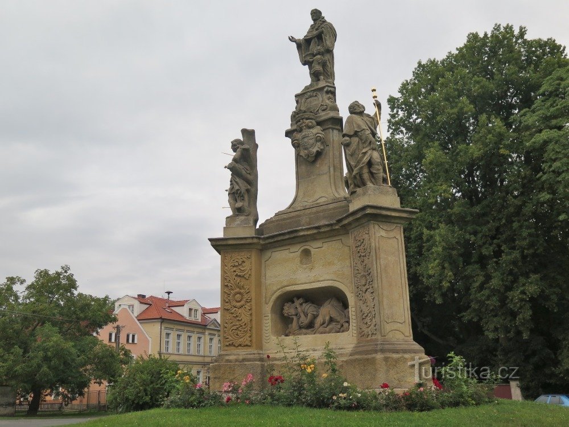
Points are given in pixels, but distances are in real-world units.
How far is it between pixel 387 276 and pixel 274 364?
277 cm

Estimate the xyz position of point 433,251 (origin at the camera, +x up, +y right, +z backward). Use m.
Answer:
(-1.33, 5.15, -19.67)

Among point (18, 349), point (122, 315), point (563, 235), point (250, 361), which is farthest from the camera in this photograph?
point (122, 315)

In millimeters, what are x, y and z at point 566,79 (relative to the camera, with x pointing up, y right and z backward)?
(4129, 8725, -17578)

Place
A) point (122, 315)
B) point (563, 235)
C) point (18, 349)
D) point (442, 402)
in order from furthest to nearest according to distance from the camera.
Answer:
point (122, 315) > point (18, 349) > point (563, 235) > point (442, 402)

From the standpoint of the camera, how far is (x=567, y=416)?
8.54 meters

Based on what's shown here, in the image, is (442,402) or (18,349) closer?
(442,402)

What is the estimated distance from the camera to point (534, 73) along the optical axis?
20797 mm

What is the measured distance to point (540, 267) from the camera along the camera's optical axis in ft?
62.7

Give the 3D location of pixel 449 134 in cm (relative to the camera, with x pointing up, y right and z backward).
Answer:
(313, 649, -2239)

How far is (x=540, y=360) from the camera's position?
770 inches

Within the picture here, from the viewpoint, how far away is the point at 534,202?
18.6m

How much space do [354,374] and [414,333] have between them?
1711 centimetres

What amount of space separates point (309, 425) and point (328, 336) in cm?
342

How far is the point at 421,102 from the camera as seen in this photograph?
22.6m

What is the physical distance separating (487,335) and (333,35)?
11.5 m

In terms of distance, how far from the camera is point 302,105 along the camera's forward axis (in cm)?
1245

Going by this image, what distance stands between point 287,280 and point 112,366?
20.5m

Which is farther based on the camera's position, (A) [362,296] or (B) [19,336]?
(B) [19,336]

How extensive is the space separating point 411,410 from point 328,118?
20.1 feet

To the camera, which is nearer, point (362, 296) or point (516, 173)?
point (362, 296)

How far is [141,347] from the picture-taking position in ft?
139

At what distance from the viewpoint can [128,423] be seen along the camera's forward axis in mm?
8016
